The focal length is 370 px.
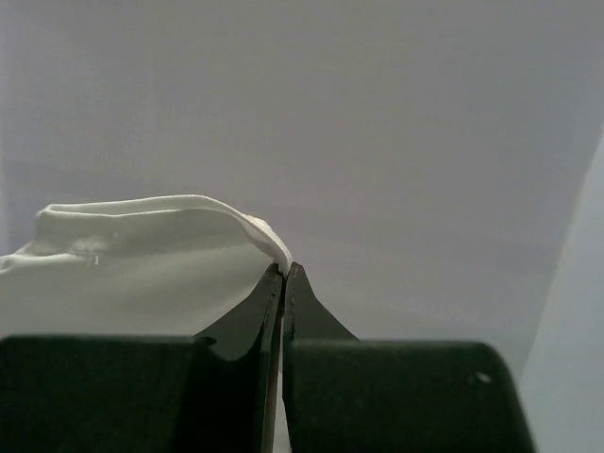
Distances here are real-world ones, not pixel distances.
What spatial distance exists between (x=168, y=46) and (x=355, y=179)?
1.389ft

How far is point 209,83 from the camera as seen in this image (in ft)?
2.227

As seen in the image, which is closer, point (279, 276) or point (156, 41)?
point (279, 276)

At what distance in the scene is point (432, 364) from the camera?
3.3cm

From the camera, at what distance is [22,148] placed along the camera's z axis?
813 millimetres

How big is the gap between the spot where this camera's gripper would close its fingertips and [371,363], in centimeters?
11.7

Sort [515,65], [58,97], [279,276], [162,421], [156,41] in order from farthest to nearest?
[58,97] → [156,41] → [515,65] → [279,276] → [162,421]

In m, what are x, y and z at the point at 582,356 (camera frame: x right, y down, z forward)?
(0.411, 0.182, 0.535)

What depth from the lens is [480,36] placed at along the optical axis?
0.568 meters

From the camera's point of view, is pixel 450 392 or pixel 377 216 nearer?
pixel 450 392

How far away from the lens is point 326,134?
660 millimetres

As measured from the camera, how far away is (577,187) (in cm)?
59.9

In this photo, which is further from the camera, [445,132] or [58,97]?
[58,97]

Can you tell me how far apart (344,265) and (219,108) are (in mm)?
384

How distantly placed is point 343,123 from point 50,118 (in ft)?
2.043

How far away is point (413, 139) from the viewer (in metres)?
0.631

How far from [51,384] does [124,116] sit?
0.818 meters

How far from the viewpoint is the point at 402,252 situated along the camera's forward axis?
2.285 ft

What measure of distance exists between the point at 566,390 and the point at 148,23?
3.076 ft

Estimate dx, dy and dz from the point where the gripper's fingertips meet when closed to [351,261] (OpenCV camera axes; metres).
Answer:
(0.103, 0.042, 0.576)

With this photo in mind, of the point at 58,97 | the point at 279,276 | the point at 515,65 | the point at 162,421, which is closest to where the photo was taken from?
the point at 162,421

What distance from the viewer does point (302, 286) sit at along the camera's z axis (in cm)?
11.7

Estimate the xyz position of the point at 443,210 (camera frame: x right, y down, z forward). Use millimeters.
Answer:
(251, -38, 657)

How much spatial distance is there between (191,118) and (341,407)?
74.6 centimetres

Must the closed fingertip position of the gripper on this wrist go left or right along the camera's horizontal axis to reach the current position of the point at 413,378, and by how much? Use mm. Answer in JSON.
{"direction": "right", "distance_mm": 16}

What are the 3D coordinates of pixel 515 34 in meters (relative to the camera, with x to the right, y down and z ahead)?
(0.326, -0.302, 0.558)

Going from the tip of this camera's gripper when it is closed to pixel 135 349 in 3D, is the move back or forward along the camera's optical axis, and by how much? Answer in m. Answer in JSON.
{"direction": "back", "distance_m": 0.116}
